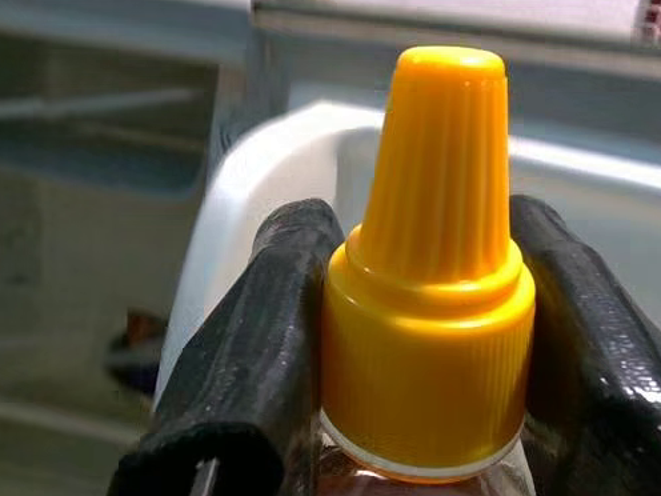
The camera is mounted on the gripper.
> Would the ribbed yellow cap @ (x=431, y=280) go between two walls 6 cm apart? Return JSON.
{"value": true}
